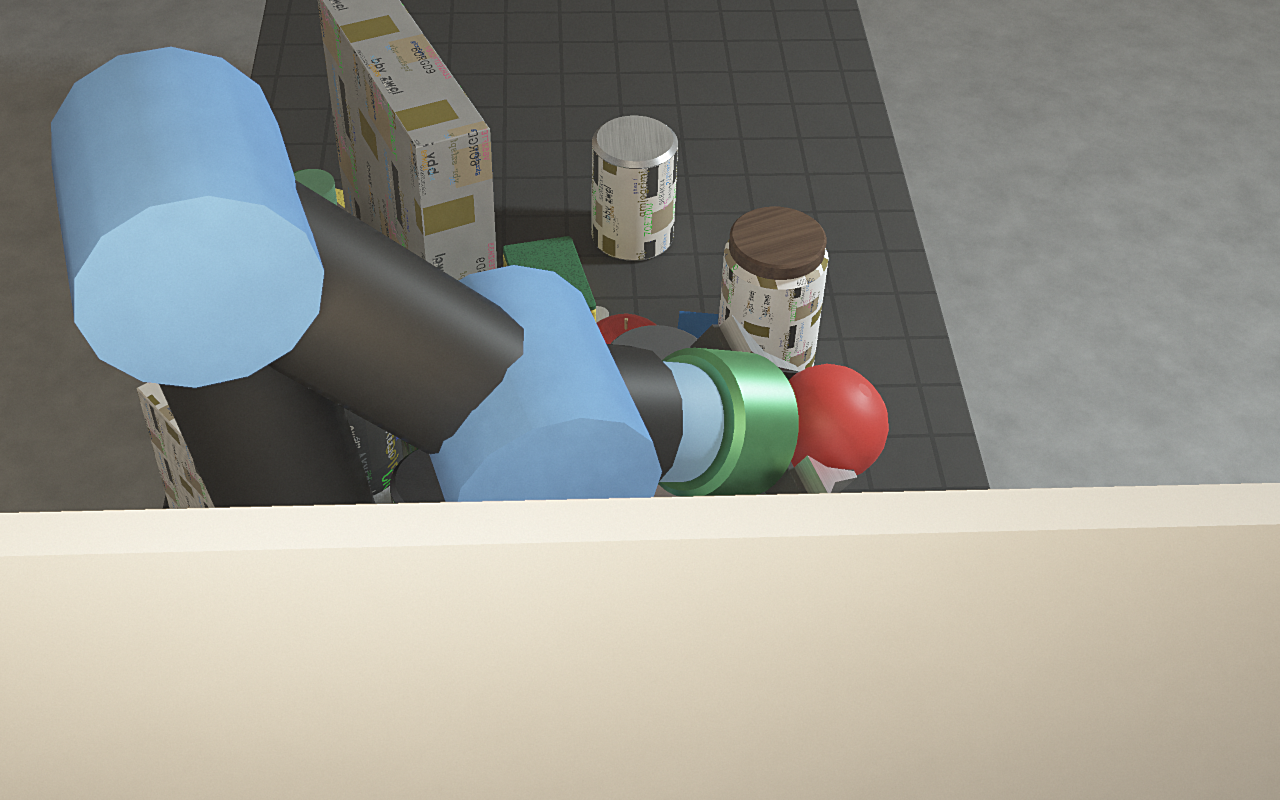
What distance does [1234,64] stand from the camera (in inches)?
113.30

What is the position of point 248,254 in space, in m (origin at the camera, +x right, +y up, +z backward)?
(-0.158, 0.059, -0.654)

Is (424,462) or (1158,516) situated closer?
(1158,516)

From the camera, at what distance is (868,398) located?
3.022 ft

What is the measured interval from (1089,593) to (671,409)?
25.2 centimetres

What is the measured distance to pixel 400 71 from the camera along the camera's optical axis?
1.180 meters

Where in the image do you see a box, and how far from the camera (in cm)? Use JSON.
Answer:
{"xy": [408, 137], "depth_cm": 112.6}

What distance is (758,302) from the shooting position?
1251mm

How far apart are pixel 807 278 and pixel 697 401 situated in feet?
1.441

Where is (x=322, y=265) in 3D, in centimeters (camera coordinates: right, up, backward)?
(-13.5, 5.7, -69.0)

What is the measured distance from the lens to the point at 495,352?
73.5cm

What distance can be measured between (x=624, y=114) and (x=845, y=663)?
1.042 m

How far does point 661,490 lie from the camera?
1.180 metres

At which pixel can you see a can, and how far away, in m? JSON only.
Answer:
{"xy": [633, 187], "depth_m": 1.381}

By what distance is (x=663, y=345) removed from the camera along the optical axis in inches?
45.43

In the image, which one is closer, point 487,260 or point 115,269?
point 115,269

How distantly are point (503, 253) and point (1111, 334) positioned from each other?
125.4 cm

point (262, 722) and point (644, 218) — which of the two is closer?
point (262, 722)

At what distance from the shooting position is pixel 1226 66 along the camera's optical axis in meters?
2.873
